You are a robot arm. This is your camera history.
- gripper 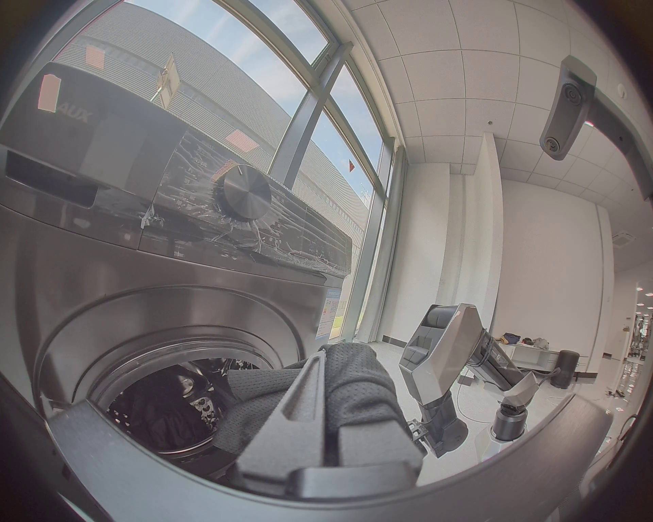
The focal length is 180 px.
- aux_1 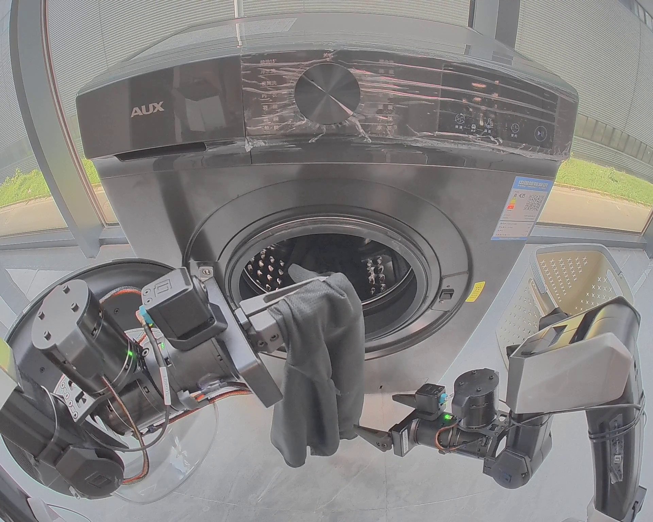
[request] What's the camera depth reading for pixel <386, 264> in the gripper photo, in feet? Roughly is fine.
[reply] 7 feet
